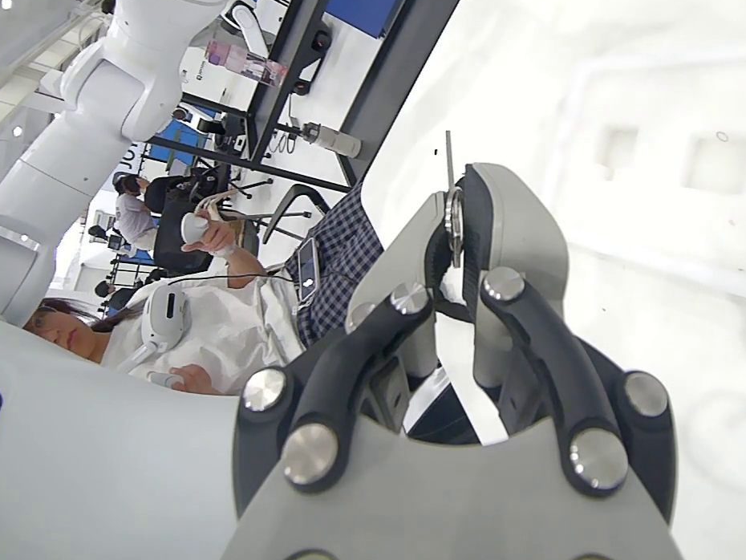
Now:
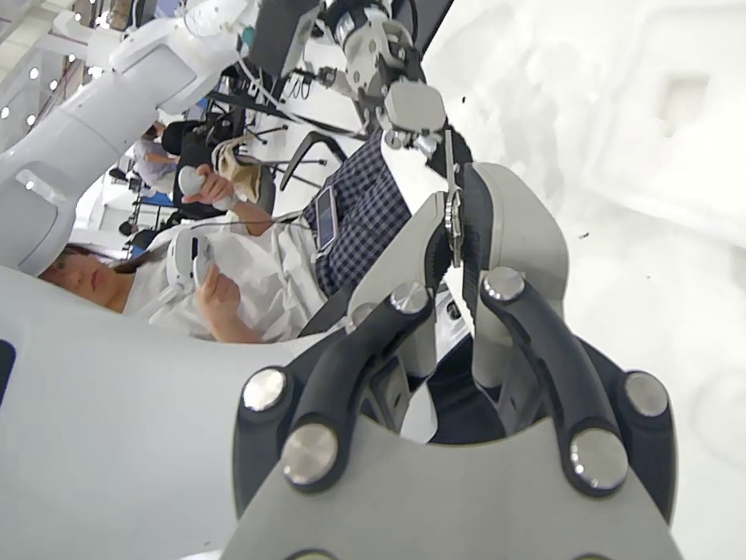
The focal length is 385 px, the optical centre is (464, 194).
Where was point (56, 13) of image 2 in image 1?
[44, 72]
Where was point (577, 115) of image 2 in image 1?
[535, 163]
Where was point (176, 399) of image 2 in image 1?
[154, 450]
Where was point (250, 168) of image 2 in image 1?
[234, 222]
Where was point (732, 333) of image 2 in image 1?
[678, 357]
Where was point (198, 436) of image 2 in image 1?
[174, 487]
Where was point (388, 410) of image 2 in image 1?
on the gripper
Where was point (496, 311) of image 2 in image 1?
on the gripper
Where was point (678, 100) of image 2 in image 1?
[616, 148]
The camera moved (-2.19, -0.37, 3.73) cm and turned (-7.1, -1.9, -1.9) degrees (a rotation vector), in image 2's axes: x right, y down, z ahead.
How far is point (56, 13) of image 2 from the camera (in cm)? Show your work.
Same point in image 1: (44, 72)
Lens distortion: too large to triangulate
Estimated depth ≈ 420.4 cm
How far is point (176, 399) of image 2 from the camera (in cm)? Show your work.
Same point in image 1: (154, 450)
Lens distortion: too large to triangulate
Estimated depth ≈ 36.1 cm
